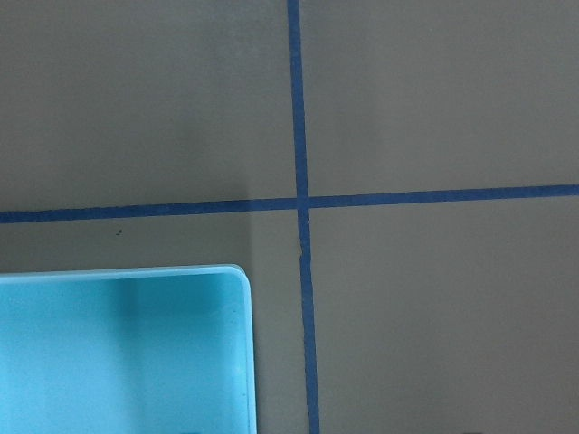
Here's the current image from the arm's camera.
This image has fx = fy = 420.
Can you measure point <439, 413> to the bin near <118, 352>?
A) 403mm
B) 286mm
B
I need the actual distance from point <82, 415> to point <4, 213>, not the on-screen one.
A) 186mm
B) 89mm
A
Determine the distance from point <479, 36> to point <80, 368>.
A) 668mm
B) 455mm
B
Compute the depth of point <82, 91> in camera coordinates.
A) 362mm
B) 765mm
A
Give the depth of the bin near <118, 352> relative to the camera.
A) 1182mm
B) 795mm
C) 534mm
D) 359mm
D
